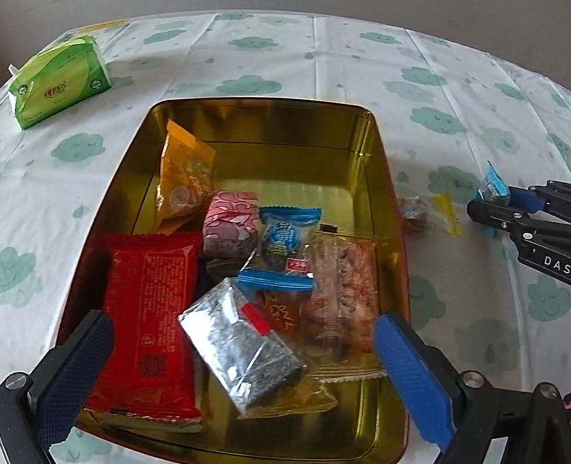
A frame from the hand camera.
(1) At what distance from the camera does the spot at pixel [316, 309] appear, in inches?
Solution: 6.6 inches.
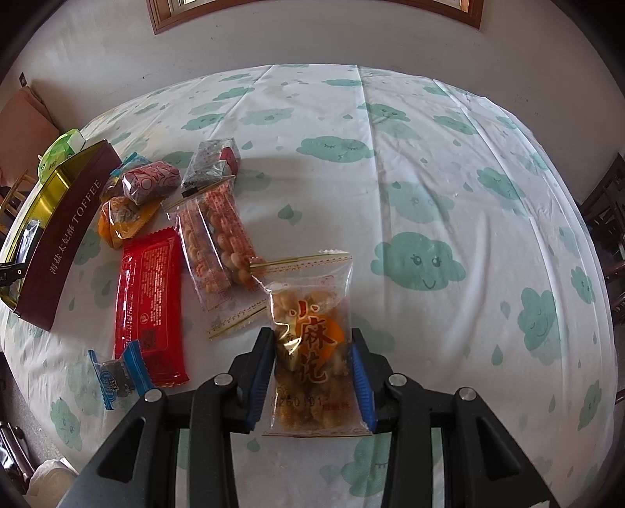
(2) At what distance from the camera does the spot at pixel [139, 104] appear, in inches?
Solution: 14.8 inches.
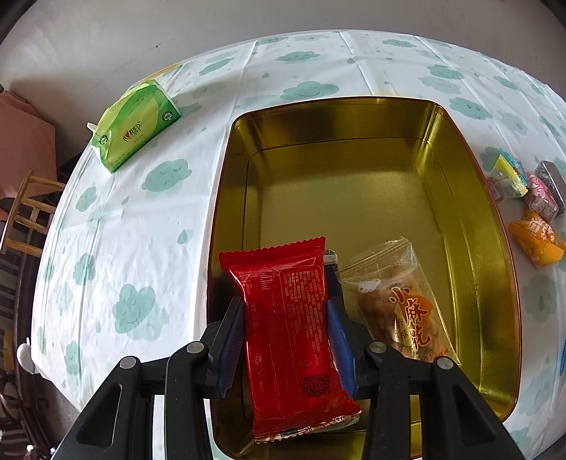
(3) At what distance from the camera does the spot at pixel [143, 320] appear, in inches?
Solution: 6.8 inches.
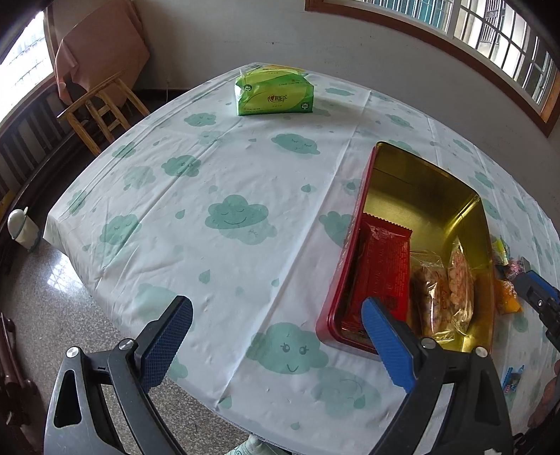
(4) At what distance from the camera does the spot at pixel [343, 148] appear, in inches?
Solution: 12.0 inches.
